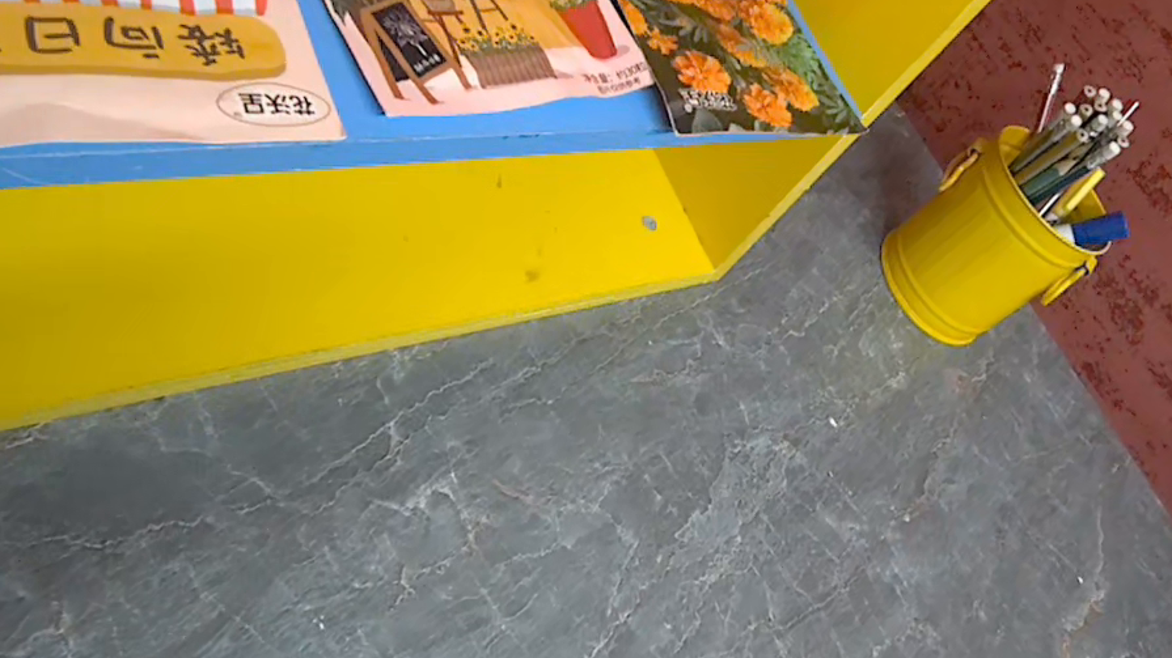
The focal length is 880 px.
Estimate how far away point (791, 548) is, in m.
0.448
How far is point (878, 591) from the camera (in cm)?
46.3
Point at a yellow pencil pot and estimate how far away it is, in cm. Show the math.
Pixel: (974, 255)
Opposite edges: (892, 290), (1036, 210)
Size in the image = sqrt((1036 - 892)^2 + (290 - 210)^2) = 165 px
True size: about 11.0 cm
Distance = focal length * true size / size in the image = 880 * 11.0 / 165 = 58.7 cm
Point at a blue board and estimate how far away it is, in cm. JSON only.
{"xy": [84, 162], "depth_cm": 21.7}
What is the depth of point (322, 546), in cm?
33.2
